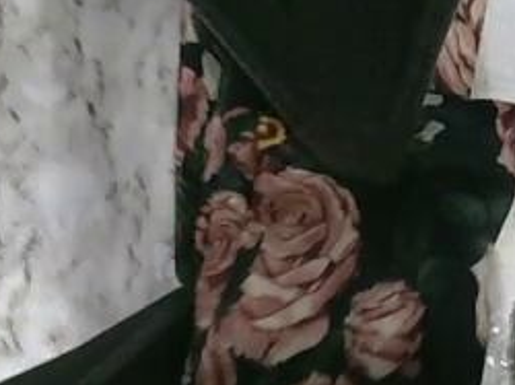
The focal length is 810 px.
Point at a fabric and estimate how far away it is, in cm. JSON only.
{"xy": [338, 344], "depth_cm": 11.6}
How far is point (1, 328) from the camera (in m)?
0.150
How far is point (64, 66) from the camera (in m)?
0.141
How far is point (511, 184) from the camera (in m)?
0.130
